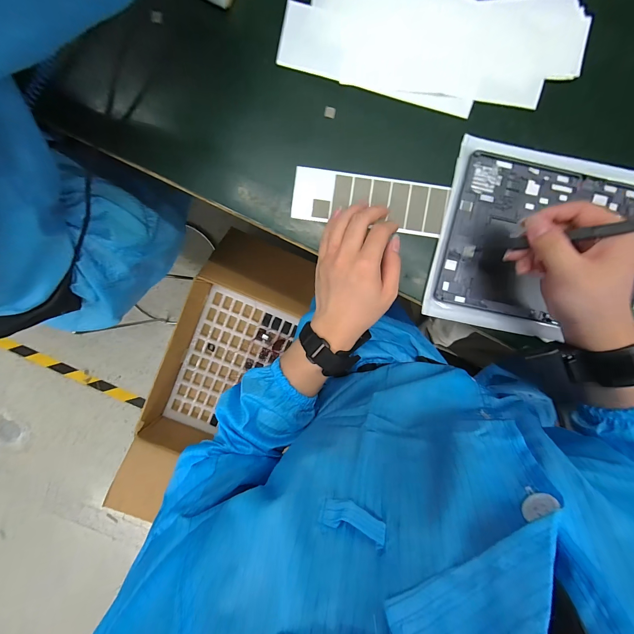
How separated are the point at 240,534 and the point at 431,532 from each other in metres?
0.108

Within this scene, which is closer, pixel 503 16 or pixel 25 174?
pixel 25 174

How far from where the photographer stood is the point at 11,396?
1076 millimetres

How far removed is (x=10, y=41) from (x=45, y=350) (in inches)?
46.39

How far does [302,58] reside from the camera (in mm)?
307

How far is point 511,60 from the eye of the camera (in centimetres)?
30.9

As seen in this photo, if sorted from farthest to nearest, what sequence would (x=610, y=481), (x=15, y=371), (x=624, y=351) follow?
(x=15, y=371)
(x=624, y=351)
(x=610, y=481)

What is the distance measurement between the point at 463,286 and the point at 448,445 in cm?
19.2

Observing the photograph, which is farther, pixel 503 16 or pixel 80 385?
pixel 80 385

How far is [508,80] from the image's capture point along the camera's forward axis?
0.310 metres

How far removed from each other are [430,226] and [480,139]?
104mm

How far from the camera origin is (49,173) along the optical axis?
0.300 m

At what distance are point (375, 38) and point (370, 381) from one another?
1.279 feet

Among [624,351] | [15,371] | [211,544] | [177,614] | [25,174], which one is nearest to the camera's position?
[177,614]

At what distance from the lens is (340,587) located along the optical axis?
13.8cm

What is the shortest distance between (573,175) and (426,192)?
16.3 cm

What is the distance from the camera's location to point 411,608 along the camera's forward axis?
12.6 centimetres

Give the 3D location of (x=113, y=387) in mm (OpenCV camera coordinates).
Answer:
(-775, 267, 1068)

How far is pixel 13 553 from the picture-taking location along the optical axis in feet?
3.611

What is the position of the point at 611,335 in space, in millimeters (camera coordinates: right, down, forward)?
(251, 15, 239)

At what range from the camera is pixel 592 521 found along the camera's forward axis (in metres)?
0.154

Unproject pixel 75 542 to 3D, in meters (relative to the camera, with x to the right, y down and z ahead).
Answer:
(-0.961, 0.895, 1.115)
